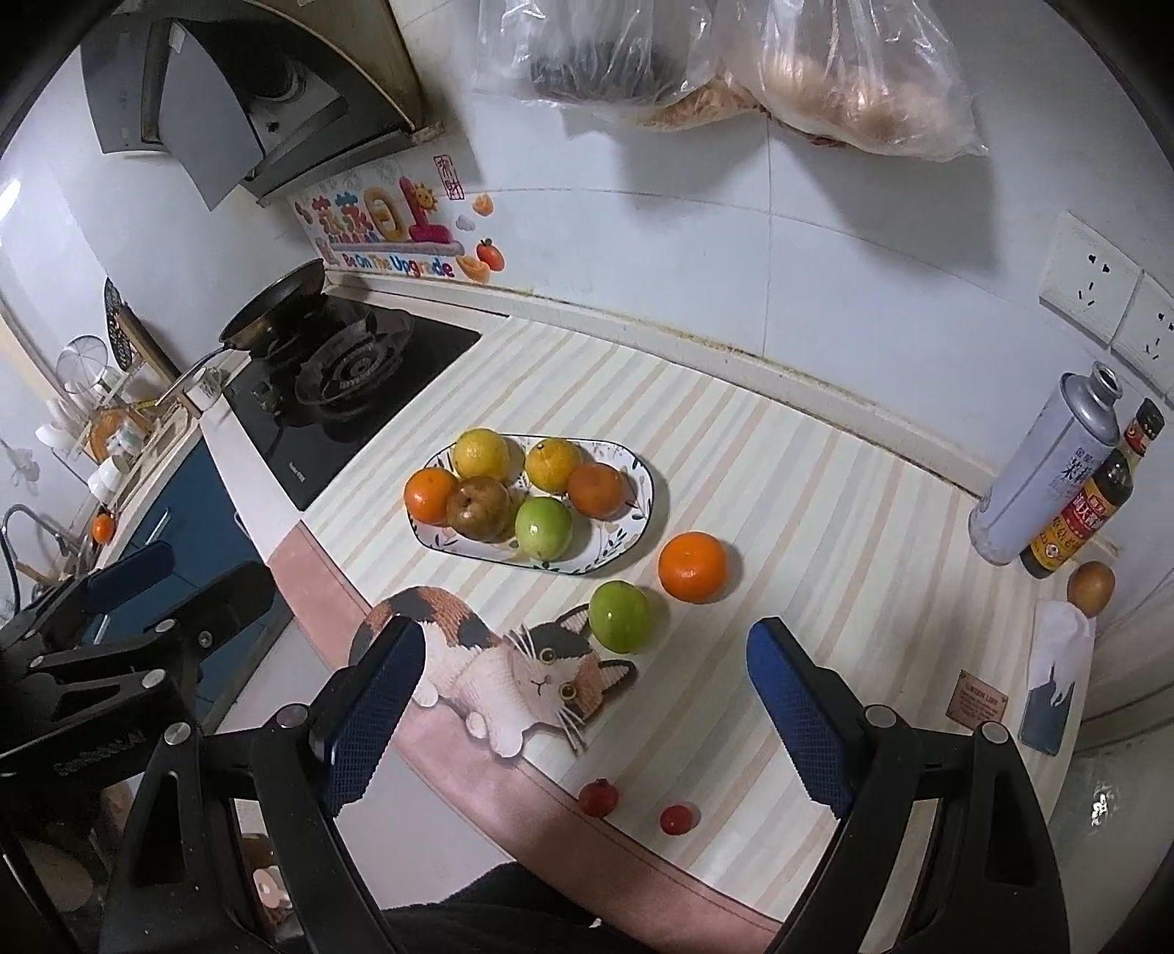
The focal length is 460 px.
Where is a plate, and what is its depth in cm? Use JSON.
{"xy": [601, 541], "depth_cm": 44.7}
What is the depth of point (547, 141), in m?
0.403
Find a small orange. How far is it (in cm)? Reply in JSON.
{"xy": [690, 564], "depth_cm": 37.5}
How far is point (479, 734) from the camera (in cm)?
36.9
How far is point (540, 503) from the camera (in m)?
0.425
